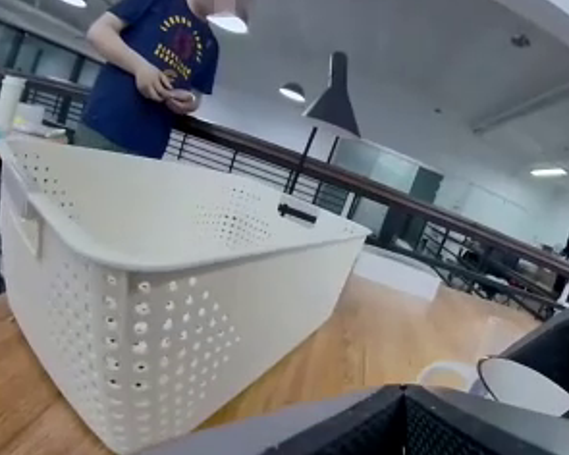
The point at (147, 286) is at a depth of 0.1 metres.
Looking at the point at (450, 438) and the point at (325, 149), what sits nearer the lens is the point at (450, 438).
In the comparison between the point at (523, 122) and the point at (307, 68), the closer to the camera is the point at (523, 122).
